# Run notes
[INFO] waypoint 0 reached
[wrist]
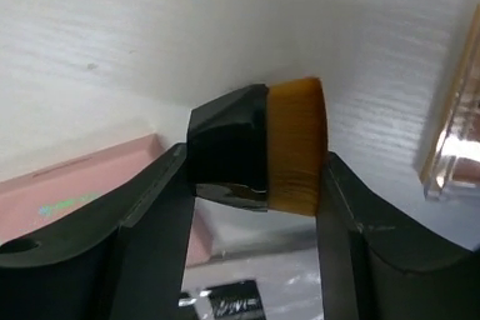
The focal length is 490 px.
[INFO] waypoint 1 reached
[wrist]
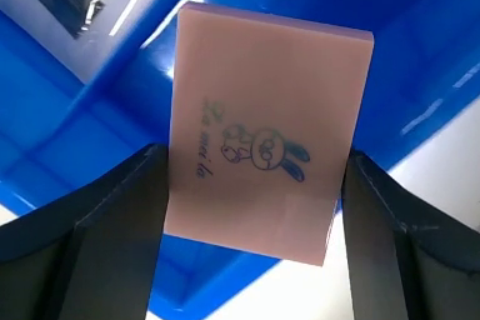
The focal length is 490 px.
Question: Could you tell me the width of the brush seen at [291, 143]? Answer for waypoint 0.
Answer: 39 millimeters

